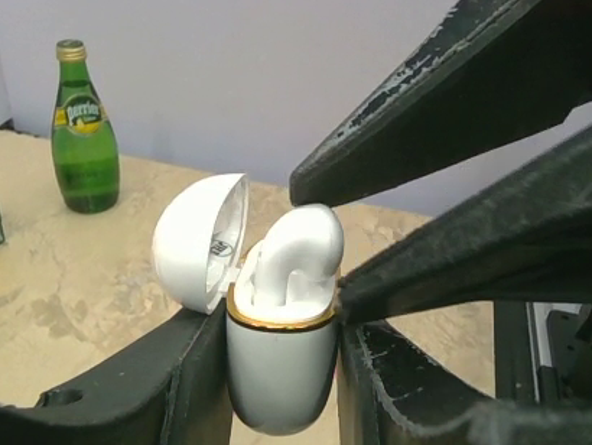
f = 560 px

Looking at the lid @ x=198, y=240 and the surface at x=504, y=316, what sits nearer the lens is the lid @ x=198, y=240.
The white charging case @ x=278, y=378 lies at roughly 4.1 inches from the camera.
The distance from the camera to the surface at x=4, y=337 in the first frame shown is 19.1 inches.
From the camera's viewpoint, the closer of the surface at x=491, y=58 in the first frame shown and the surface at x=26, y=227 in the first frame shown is the surface at x=491, y=58 in the first frame shown.
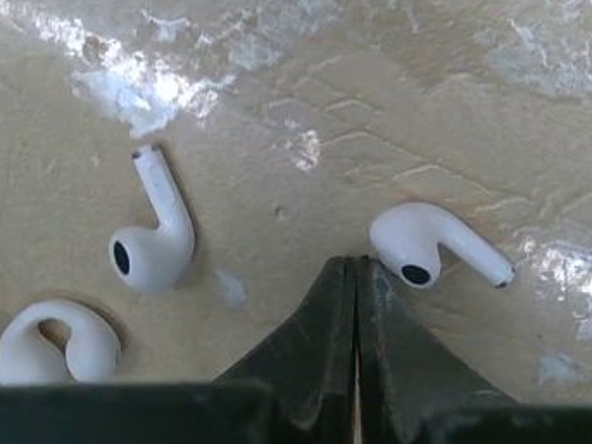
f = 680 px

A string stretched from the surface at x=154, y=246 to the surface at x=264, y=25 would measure 2.0 inches.
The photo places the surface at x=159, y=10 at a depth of 5.6 inches.
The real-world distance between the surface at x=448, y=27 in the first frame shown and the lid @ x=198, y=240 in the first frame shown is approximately 2.3 inches.
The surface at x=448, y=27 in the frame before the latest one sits 3.7 inches from the camera.
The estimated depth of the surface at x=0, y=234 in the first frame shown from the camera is 22.9 inches.
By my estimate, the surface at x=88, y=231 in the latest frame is 6.3 inches from the camera.
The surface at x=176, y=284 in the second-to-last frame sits 4.1 inches from the camera.
